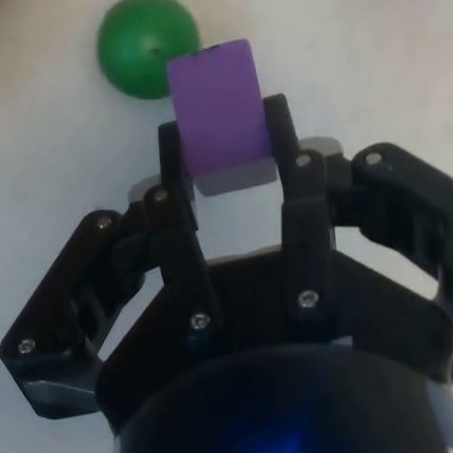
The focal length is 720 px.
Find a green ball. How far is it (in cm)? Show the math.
Location: (148, 30)
Endpoints: (116, 85), (174, 0)
Size in pixels = sqrt((174 - 116)^2 + (85 - 0)^2) = 103 px
Real size: about 4.1 cm
Distance from the camera = focal length * real size / size in pixels = 720 * 4.1 / 103 = 28.7 cm
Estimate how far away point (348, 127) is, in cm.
33.9
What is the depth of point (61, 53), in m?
0.34
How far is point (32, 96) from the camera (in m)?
0.35
